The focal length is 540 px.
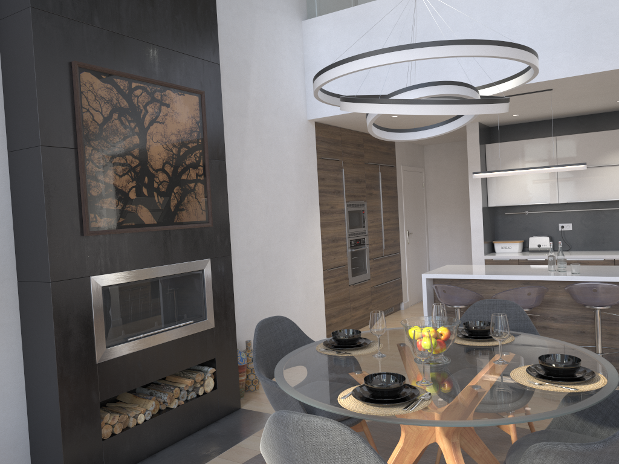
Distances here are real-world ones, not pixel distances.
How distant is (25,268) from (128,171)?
81 cm

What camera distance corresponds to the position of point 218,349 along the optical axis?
13.1 feet

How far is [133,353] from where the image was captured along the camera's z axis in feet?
11.0

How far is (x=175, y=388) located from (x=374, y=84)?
11.2 feet

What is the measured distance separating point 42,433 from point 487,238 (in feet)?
17.8

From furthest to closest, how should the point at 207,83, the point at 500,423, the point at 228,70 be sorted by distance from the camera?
1. the point at 228,70
2. the point at 207,83
3. the point at 500,423

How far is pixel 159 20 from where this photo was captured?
142 inches

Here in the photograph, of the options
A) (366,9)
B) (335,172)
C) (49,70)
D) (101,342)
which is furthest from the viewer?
(335,172)

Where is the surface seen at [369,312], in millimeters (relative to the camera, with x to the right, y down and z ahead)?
(767, 1040, 6907)

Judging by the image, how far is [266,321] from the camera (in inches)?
124

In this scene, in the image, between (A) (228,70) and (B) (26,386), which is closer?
(B) (26,386)

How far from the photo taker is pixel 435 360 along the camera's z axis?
246cm

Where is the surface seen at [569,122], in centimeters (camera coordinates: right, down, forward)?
(319, -135, 658)

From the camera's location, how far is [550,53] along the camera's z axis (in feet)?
14.7

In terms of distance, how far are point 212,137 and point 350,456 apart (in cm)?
292

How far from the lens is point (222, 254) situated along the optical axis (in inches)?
160

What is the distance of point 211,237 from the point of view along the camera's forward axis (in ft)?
13.0

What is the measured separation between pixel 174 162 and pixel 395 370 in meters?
2.11

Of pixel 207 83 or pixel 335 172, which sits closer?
pixel 207 83

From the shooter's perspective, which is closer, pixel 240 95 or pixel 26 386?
pixel 26 386

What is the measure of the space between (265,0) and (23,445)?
4231mm

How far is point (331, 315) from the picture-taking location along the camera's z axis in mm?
6086

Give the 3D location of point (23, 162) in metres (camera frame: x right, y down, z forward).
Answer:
(-1.57, -0.38, 2.95)
